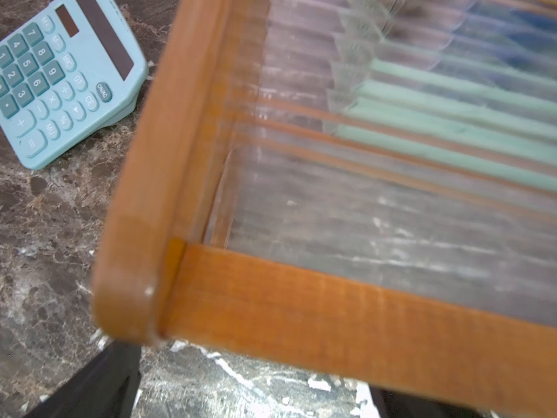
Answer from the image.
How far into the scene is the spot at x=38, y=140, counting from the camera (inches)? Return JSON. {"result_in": 7.2}
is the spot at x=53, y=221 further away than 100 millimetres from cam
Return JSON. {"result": true}
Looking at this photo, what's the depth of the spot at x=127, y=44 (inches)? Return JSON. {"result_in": 7.1}
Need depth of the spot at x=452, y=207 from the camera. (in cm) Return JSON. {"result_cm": 25.1}
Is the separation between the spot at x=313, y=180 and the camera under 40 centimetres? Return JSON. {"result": true}
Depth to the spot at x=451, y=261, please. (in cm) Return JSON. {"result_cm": 24.3}
